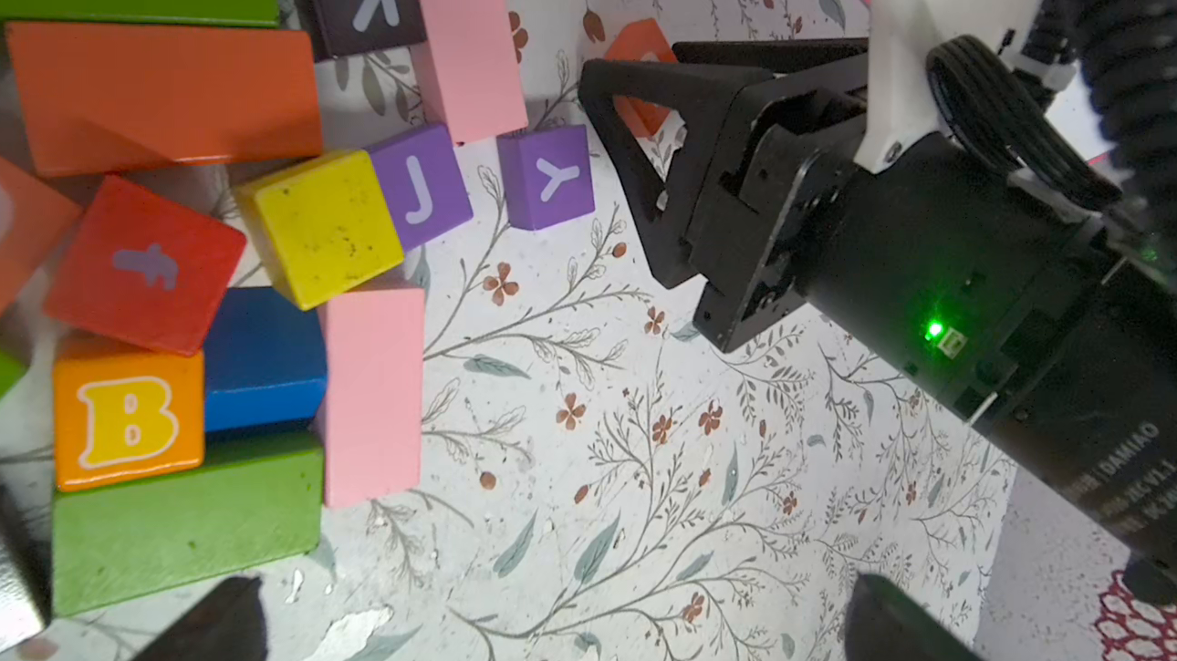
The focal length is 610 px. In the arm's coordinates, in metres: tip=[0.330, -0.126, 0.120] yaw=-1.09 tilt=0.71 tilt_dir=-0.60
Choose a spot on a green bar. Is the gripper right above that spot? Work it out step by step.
Green bar: pixel (147, 537)
Spot straight below the gripper: (351, 401)
Offset right in the picture: about -0.051 m
Offset up in the picture: about -0.020 m
Picture right, in the arm's axes = (cos(yaw), sin(yaw)) = (cos(-1.09), sin(-1.09)) = (0.462, -0.887)
Picture up, in the arm's axes = (-sin(yaw), cos(yaw)) = (0.887, 0.462)
Move = offset right * picture right + offset up * picture up = -0.051 * (0.462, -0.887) + (-0.020) * (0.887, 0.462) = (-0.041, 0.036) m
Goal = tip + move = (0.330, -0.126) + (-0.041, 0.036) = (0.289, -0.090) m
Distance to move = sqrt((-0.041)^2 + 0.036^2) = 0.055 m
Lined up (within 0.02 m)? 0.055 >= 0.02, so no
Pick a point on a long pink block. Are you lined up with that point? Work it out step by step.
Long pink block: pixel (469, 74)
Spot straight below the gripper: (351, 401)
Offset right in the picture: about 0.040 m
Offset up in the picture: about 0.089 m
Picture right, in the arm's axes = (cos(yaw), sin(yaw)) = (cos(-1.09), sin(-1.09)) = (0.462, -0.887)
Picture up, in the arm's axes = (-sin(yaw), cos(yaw)) = (0.887, 0.462)
Move = offset right * picture right + offset up * picture up = 0.040 * (0.462, -0.887) + 0.089 * (0.887, 0.462) = (0.097, 0.006) m
Goal = tip + move = (0.330, -0.126) + (0.097, 0.006) = (0.427, -0.120) m
Distance to move = sqrt(0.097^2 + 0.006^2) = 0.097 m
Lined up (within 0.02 m)? 0.097 >= 0.02, so no
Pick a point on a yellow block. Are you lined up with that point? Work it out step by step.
Yellow block: pixel (317, 218)
Spot straight below the gripper: (351, 401)
Offset right in the picture: about -0.011 m
Offset up in the picture: about 0.052 m
Picture right, in the arm's axes = (cos(yaw), sin(yaw)) = (cos(-1.09), sin(-1.09)) = (0.462, -0.887)
Picture up, in the arm's axes = (-sin(yaw), cos(yaw)) = (0.887, 0.462)
Move = offset right * picture right + offset up * picture up = -0.011 * (0.462, -0.887) + 0.052 * (0.887, 0.462) = (0.041, 0.034) m
Goal = tip + move = (0.330, -0.126) + (0.041, 0.034) = (0.371, -0.092) m
Distance to move = sqrt(0.041^2 + 0.034^2) = 0.053 m
Lined up (within 0.02 m)? 0.053 >= 0.02, so no
